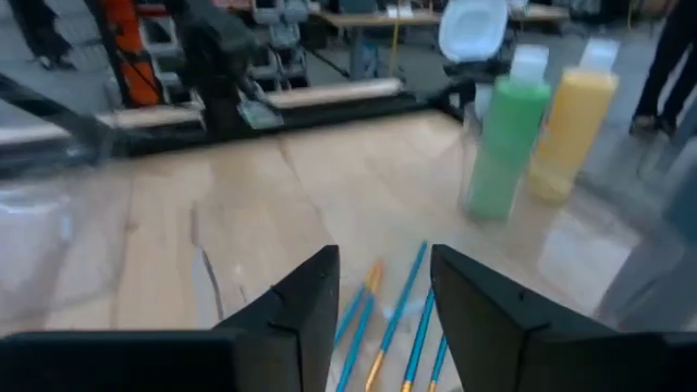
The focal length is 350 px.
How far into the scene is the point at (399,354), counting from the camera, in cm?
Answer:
24.9
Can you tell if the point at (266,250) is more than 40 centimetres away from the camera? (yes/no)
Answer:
No.
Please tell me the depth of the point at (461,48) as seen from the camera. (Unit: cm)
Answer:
198.5
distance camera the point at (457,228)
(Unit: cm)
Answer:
36.6
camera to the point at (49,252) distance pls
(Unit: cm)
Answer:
32.2
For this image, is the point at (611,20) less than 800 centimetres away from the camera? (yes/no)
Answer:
Yes.
